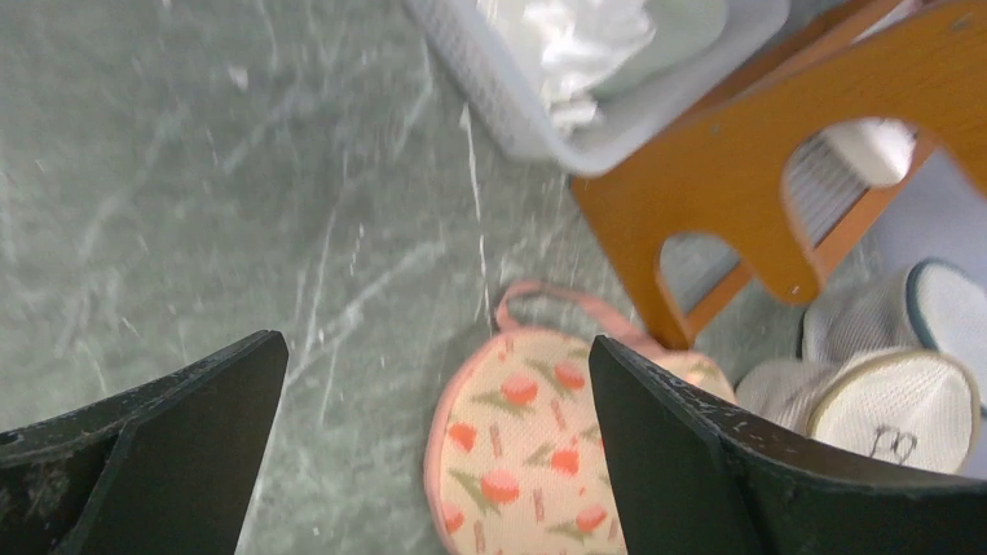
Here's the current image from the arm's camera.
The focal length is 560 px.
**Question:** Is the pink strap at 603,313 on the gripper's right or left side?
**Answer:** I'm going with right.

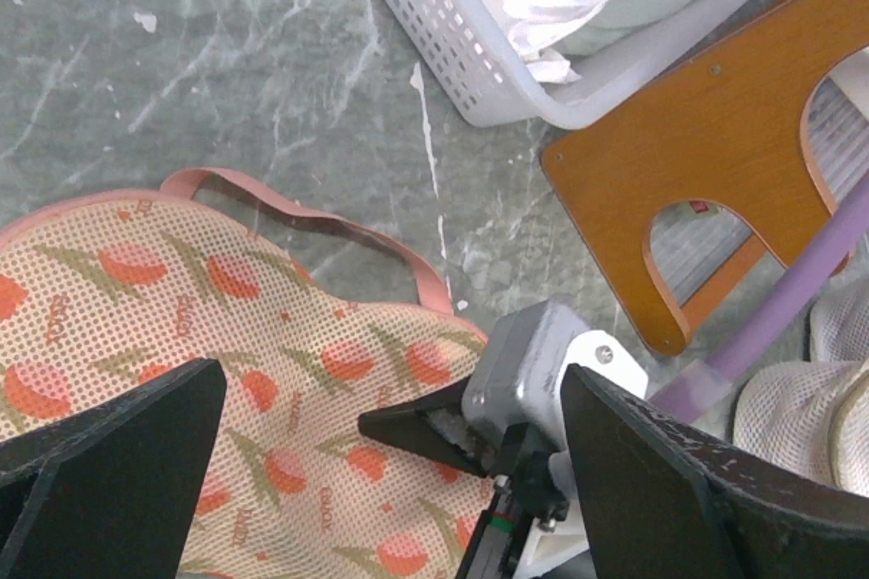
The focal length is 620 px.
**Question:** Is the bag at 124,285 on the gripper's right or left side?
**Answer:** I'm going with left.

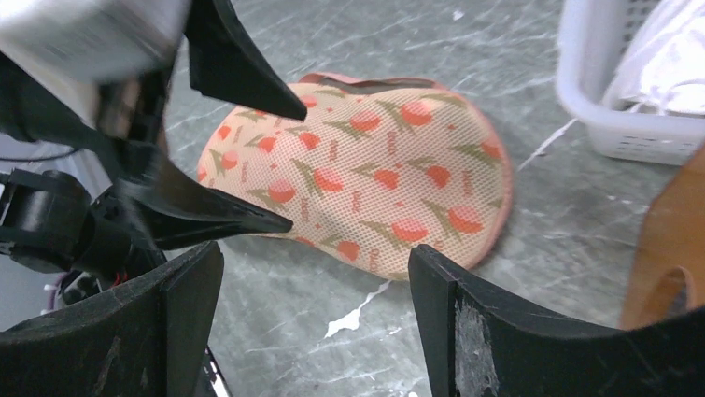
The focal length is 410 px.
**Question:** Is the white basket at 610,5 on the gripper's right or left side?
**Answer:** I'm going with right.

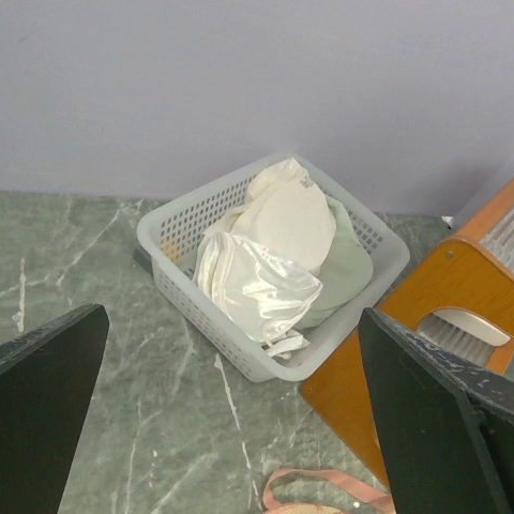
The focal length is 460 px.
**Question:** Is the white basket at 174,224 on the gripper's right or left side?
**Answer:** I'm going with left.

